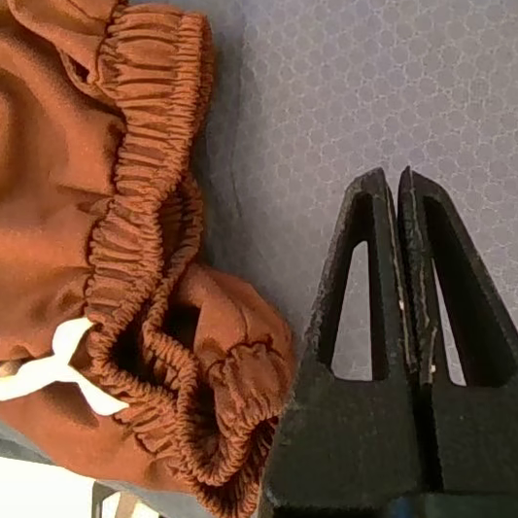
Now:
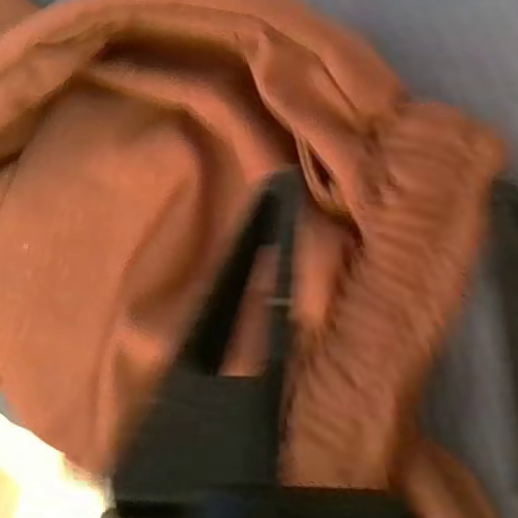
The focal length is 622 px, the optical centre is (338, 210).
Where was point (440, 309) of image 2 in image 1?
[183, 147]
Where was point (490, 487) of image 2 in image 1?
[282, 304]
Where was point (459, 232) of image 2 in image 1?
[185, 88]
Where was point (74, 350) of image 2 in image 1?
out of view
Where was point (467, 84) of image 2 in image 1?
out of view
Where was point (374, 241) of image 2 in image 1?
[129, 114]
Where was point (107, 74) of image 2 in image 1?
out of view
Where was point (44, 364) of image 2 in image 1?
out of view
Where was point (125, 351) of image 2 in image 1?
out of view
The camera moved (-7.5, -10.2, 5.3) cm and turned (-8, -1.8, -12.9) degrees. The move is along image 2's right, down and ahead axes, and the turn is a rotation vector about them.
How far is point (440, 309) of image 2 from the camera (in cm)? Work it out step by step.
In image 1: (183, 147)
Lens distortion: small
Without the rotation = (183, 147) rotated by (8, 1.8, 12.9) degrees = (228, 27)
Disparity in y = 27 − 309 = -282 px
Pixels from centre = 27 − 210 = -183 px
Depth = (focal length × move down − pixels from centre × move ahead) ÷ disparity = (622 × (-10.2) − (-183) × 5.3) ÷ (-282) = (-6344.4 − (-969.9)) ÷ (-282) = -5374.5 ÷ (-282) = 19.1 cm
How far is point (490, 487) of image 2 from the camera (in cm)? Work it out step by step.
In image 1: (282, 304)
Lens distortion: small
Without the rotation = (282, 304) rotated by (8, 1.8, 12.9) degrees = (292, 205)
Disparity in y = 205 − 487 = -282 px
Pixels from centre = 205 − 210 = -5 px
Depth = (focal length × move down − pixels from centre × move ahead) ÷ disparity = (622 × (-10.2) − (-5) × 5.3) ÷ (-282) = (-6344.4 − (-26.5)) ÷ (-282) = -6317.9 ÷ (-282) = 22.4 cm
